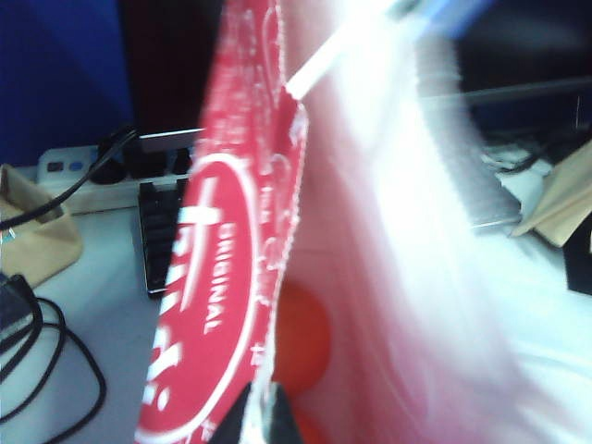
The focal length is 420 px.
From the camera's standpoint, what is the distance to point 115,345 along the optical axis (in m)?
0.356

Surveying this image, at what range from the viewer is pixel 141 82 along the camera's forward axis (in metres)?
0.324

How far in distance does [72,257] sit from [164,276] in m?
0.102

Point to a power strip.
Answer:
(80, 195)

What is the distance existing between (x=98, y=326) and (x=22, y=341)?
0.058 meters

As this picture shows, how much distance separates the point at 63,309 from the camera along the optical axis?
1.240 feet

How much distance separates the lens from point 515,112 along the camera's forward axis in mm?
711

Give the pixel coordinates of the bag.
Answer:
[223,306]

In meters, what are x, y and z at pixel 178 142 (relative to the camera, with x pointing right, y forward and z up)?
(-0.109, 0.364, 0.069)

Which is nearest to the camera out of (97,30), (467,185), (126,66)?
(126,66)

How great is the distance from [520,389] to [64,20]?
57.4 centimetres

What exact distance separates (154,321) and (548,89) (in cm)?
56.0

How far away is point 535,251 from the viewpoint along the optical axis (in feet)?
1.663

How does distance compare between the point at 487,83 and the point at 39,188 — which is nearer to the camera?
the point at 39,188

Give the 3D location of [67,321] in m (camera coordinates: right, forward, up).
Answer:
(-0.207, 0.369, -0.086)

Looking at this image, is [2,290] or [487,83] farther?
[487,83]

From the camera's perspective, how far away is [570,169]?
0.532 meters

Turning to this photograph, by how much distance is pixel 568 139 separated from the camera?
0.689m

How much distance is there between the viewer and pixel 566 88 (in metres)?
0.572
